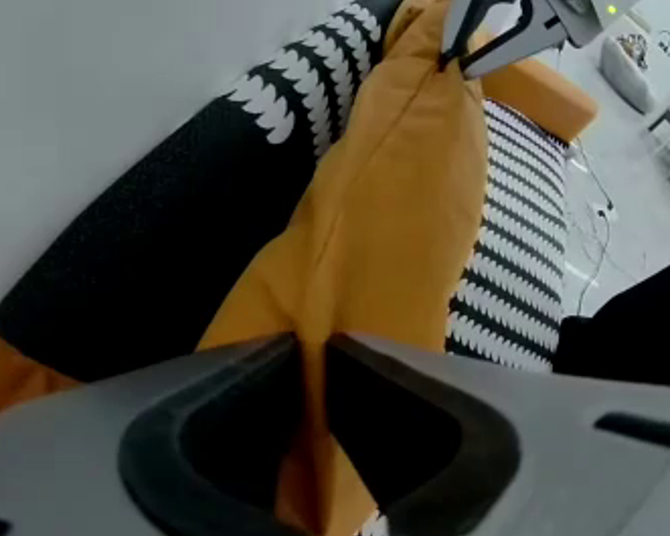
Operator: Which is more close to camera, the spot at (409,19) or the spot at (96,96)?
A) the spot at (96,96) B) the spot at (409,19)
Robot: A
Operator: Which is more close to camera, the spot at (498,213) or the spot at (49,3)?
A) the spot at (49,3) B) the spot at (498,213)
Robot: A
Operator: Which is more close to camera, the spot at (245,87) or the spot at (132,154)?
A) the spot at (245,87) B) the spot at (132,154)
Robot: B
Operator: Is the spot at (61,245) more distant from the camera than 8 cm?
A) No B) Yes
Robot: B
